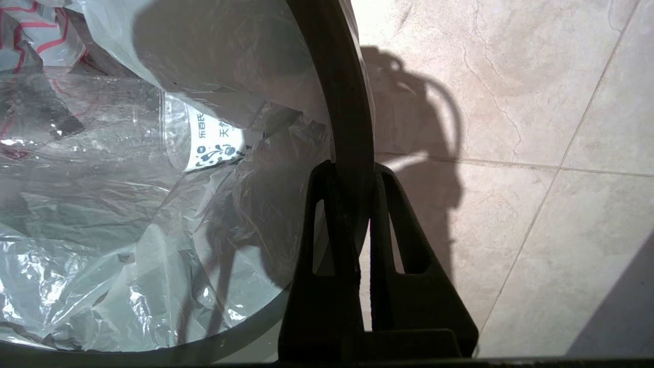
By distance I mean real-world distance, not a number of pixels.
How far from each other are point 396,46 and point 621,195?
371 mm

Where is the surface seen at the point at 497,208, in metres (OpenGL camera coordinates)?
(0.230, -0.032, -0.450)

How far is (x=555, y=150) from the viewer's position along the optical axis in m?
0.409

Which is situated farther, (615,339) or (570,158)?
(615,339)

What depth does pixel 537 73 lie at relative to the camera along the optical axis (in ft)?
1.193

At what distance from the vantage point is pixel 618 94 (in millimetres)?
375

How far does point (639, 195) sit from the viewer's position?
44.5cm

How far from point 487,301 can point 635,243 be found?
0.226 meters

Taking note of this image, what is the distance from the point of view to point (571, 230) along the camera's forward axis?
470mm

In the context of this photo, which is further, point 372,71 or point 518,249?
point 518,249

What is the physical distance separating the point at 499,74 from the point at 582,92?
0.102 meters

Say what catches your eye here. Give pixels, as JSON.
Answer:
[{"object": "clear bottle", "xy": [127, 127]}, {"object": "full bag", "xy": [102, 230]}]

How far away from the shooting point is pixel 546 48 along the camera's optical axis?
35.1 centimetres

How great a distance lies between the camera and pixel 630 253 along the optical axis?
19.55 inches

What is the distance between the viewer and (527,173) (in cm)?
42.4

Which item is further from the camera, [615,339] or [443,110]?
[615,339]

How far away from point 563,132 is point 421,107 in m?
0.177

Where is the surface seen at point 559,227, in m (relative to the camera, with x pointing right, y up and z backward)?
(0.326, -0.060, -0.467)
